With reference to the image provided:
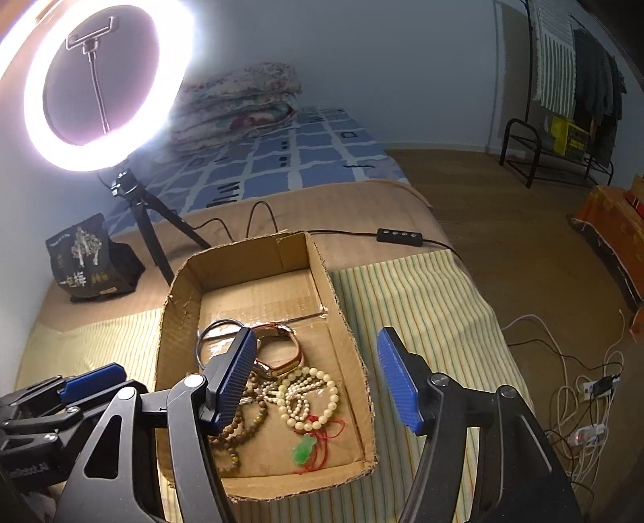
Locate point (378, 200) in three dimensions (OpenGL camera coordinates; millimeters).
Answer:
(115, 124, -441)

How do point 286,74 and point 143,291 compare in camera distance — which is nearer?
point 143,291

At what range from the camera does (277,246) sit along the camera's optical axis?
11.70 inches

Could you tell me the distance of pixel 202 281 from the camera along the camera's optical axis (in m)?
0.304

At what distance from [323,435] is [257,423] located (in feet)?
0.200

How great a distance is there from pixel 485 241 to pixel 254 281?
0.896 meters

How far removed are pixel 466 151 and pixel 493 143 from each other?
11.21 inches

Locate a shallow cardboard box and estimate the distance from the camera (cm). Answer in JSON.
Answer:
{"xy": [179, 298], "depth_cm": 25.9}

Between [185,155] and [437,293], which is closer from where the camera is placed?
[437,293]

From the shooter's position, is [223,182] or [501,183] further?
[501,183]

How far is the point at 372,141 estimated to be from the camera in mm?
736

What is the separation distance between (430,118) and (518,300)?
4.295 ft

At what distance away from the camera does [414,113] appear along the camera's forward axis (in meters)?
1.284

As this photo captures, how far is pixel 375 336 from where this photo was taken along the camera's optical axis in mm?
249

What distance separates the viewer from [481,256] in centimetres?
75.9

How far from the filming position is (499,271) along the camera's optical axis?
69.6cm

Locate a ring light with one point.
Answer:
(101, 85)

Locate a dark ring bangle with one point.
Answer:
(209, 334)

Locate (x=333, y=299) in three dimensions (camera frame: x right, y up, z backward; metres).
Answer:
(0.015, -0.029, -0.225)

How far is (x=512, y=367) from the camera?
19.9cm

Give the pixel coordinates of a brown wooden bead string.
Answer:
[238, 433]

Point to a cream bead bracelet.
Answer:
(310, 396)

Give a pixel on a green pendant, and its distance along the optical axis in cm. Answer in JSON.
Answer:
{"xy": [304, 453], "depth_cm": 16.8}
